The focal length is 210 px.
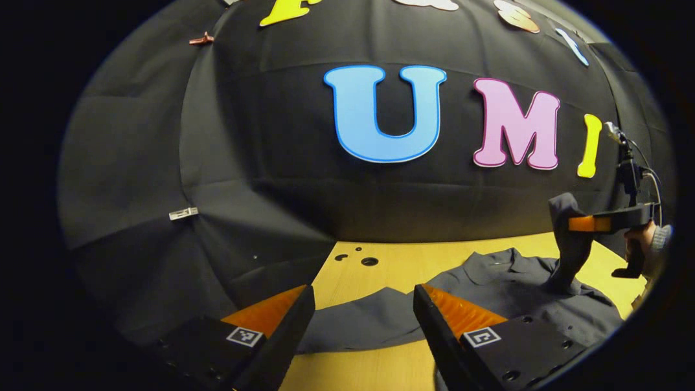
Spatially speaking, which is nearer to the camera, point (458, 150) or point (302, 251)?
point (458, 150)

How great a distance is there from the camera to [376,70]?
46.6 centimetres

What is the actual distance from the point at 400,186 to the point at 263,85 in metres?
0.56

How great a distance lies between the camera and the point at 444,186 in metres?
0.57

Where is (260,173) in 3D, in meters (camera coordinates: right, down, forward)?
(-0.288, -0.080, 0.636)

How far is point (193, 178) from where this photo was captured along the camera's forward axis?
0.52 metres

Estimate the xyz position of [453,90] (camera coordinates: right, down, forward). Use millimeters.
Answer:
(286, -335, 452)

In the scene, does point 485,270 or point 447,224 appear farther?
point 447,224

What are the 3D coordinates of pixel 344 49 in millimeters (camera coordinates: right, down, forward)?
(-21, -475, 455)

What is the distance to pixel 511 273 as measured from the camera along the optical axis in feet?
1.35

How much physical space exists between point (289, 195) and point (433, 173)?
456mm

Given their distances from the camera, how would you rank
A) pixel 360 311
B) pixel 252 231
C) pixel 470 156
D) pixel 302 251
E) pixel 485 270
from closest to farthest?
pixel 360 311 → pixel 485 270 → pixel 470 156 → pixel 252 231 → pixel 302 251

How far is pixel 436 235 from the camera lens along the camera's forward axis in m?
0.66

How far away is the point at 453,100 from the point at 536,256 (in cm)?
63.8

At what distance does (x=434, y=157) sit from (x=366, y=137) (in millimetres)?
203

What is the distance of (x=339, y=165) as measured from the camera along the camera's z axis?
60.0 centimetres

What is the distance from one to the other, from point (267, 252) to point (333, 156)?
42.9 cm

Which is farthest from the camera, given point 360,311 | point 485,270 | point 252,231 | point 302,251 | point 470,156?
point 302,251

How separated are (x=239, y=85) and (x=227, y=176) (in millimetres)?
342

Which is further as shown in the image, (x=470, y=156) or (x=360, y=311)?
(x=470, y=156)

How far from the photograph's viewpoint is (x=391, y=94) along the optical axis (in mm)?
490

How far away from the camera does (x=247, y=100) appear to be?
54.5 centimetres

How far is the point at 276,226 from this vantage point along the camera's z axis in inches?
26.68
